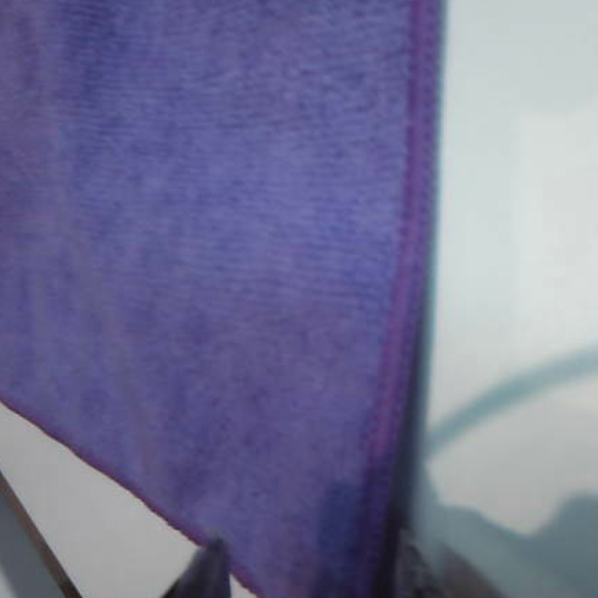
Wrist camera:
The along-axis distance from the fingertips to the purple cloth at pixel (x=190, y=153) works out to 0.085 metres.
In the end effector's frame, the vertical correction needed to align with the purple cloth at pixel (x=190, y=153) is 0.032 metres up.
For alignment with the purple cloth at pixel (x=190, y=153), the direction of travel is left.
